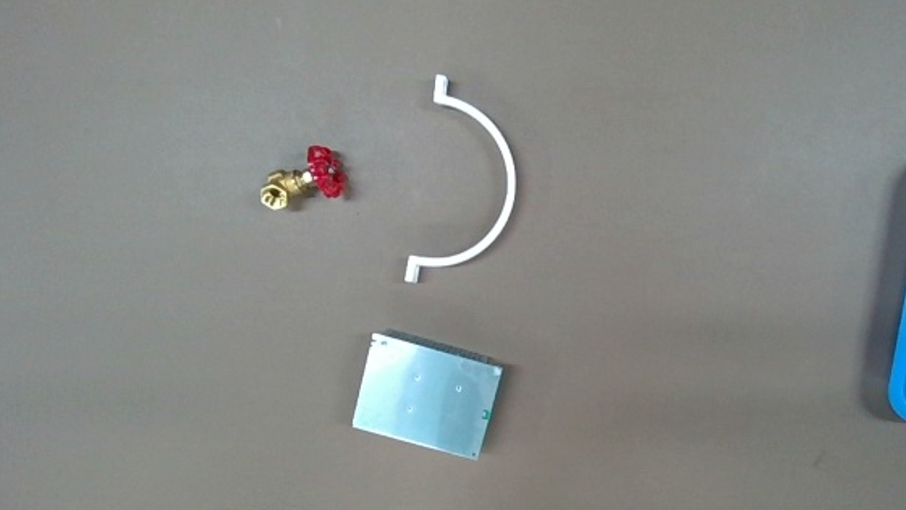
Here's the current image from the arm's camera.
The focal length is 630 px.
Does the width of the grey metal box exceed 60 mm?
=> yes
